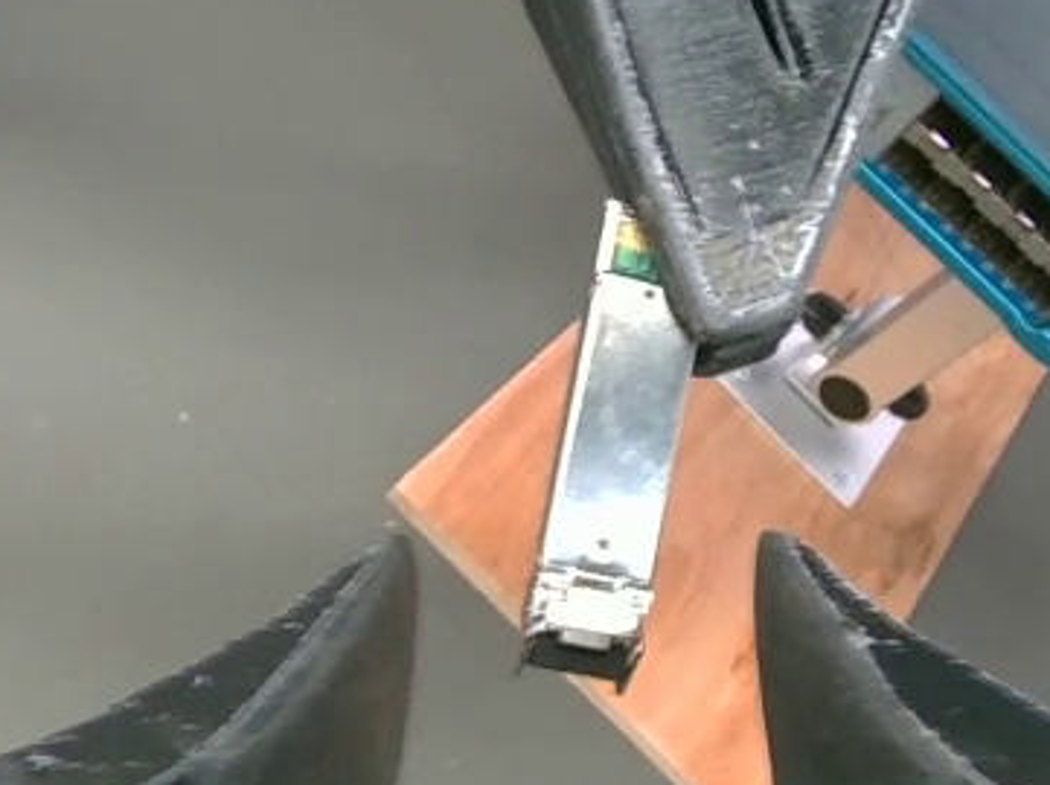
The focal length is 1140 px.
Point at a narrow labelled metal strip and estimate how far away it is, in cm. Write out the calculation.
Pixel: (591, 591)
Opposite edges: (576, 673), (656, 265)
Apparent size = sqrt((656 - 576)**2 + (673 - 265)**2) = 416 px
Actual size ~ 5.2 cm
Distance from the camera = focal length * actual size / apparent size = 1140 * 5.2 / 416 = 14.2 cm
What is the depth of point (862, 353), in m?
0.514
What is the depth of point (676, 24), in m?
0.144
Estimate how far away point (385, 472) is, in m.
0.481
